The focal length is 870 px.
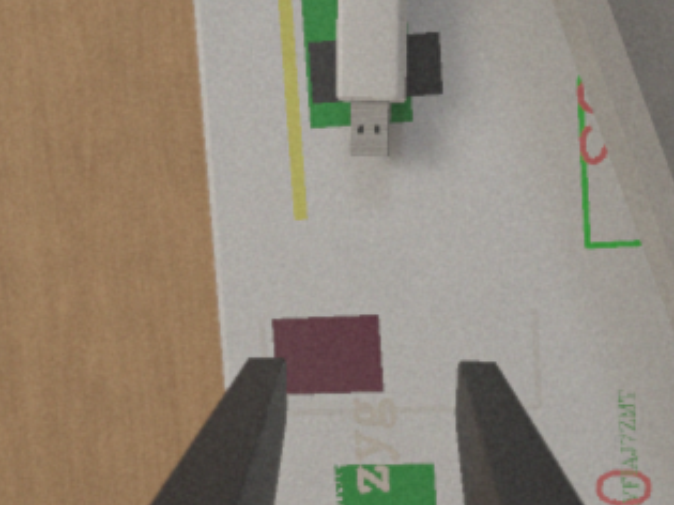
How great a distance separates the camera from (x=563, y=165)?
0.189m

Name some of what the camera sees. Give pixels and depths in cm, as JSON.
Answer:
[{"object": "plug", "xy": [371, 28], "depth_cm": 18.1}]

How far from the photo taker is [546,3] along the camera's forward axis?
0.186 m

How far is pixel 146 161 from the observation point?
2.903 ft

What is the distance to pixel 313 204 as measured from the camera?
0.200 m

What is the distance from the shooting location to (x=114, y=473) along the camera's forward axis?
3.059 ft

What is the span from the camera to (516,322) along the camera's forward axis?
195 millimetres

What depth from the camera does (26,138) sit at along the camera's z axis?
0.904 m
